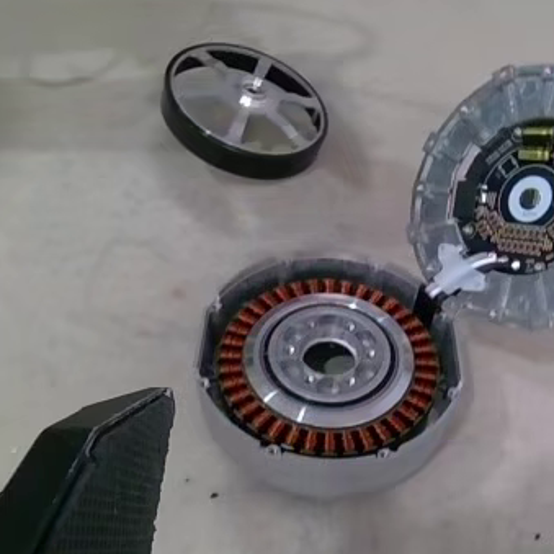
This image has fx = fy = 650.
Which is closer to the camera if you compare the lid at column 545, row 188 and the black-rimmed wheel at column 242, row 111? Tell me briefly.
The lid is closer.
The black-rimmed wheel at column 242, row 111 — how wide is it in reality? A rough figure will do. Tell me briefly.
I'd estimate 8 cm.
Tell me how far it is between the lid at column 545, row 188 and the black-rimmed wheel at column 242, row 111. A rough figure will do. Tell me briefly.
Straight line: 16 cm.
